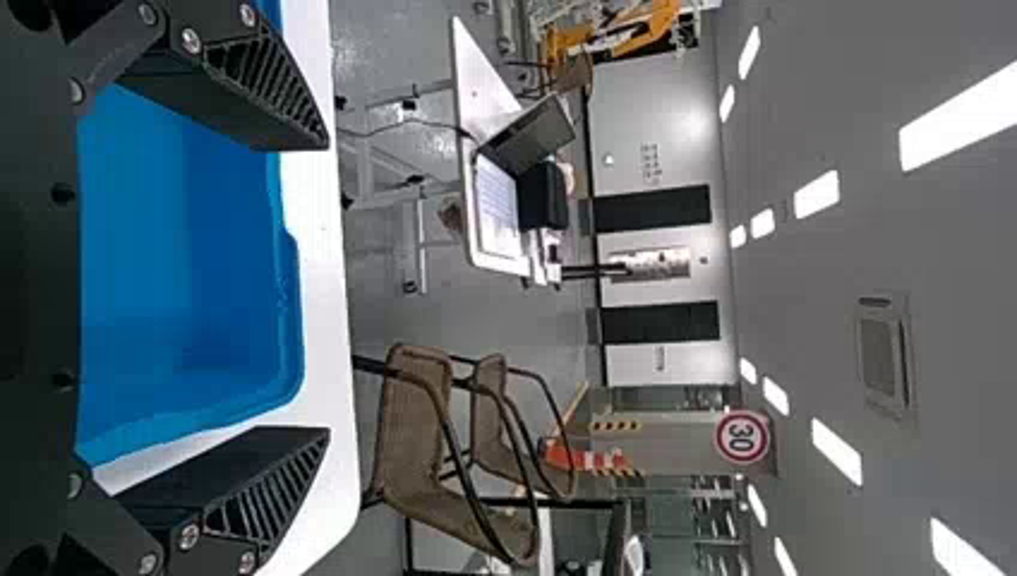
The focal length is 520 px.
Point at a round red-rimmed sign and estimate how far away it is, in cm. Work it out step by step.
Location: (739, 435)
Edge pixels: (715, 438), (768, 438)
Size in the image = 768 - 715 = 53 px
Physical size ~ 44.6 cm
Distance = focal length * physical size / size in the image = 520 * 44.6 / 53 = 437.6 cm
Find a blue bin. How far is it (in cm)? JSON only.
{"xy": [193, 337], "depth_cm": 38.0}
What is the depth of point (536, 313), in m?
5.266
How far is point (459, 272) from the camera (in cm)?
320.3
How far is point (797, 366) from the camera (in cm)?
595.6
